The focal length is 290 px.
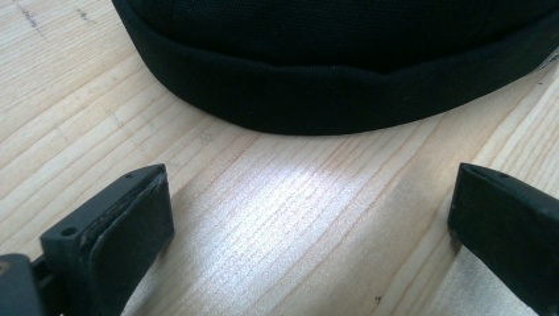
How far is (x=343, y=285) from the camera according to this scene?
0.087 meters

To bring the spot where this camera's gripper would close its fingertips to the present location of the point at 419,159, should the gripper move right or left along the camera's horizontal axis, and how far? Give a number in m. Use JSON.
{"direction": "right", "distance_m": 0.042}

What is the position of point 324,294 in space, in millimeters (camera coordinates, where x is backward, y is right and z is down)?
(-86, 14, 41)

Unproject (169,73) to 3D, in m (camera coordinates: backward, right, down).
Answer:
(-0.107, -0.041, -0.032)

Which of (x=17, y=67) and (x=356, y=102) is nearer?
(x=356, y=102)

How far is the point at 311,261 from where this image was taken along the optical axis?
0.090 meters

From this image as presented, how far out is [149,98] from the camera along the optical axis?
0.120 m

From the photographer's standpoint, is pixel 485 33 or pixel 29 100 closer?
pixel 485 33

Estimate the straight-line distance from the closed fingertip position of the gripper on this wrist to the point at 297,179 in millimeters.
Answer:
12

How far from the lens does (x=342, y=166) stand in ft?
0.340

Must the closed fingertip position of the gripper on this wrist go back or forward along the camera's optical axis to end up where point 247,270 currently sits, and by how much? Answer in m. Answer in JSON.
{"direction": "back", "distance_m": 0.024}

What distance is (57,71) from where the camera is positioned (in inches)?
5.00

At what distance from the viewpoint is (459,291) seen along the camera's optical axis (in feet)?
0.281

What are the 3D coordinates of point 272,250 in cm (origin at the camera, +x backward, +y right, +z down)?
(-9.2, -0.2, 3.0)

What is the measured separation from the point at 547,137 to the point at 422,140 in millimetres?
47

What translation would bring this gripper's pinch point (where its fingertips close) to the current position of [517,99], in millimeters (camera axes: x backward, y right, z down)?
(-2, 87, -31)

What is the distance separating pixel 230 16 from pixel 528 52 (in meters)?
0.107

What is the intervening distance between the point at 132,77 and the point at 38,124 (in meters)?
0.041

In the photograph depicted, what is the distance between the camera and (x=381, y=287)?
0.087 metres

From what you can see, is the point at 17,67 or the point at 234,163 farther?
the point at 17,67

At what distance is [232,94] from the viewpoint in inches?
3.93

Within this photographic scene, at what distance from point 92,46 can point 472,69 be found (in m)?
0.160

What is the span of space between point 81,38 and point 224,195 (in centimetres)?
11.0

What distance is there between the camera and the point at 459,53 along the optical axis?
9.4 centimetres

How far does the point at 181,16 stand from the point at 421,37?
7.2 centimetres
